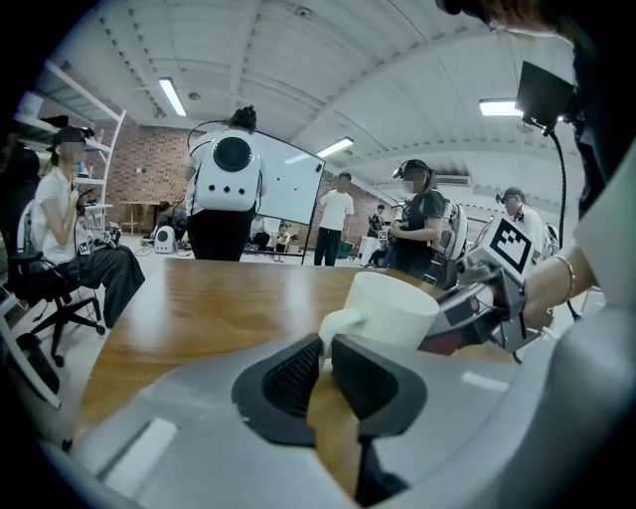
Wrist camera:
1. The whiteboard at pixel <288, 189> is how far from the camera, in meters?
1.680 m.
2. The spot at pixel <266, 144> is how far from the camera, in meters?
1.365 m.
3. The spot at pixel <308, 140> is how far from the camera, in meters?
3.210 m.
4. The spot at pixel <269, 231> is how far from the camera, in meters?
3.031 m.
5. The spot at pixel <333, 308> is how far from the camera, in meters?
0.274 m.
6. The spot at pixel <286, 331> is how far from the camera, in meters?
0.187 m.
